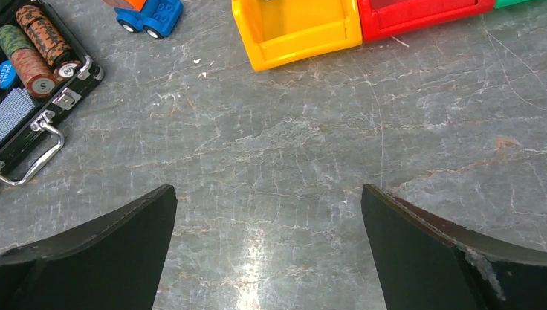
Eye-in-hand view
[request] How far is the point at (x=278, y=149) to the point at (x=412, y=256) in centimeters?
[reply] 25.8
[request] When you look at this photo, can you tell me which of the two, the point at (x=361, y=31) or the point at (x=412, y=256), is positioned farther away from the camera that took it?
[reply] point at (x=361, y=31)
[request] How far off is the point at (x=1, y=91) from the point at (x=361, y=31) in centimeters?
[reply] 54.1
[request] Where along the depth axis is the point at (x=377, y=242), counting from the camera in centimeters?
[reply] 13.1
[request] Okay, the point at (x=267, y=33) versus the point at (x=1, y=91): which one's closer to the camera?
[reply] point at (x=267, y=33)
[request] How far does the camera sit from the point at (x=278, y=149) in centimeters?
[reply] 35.0
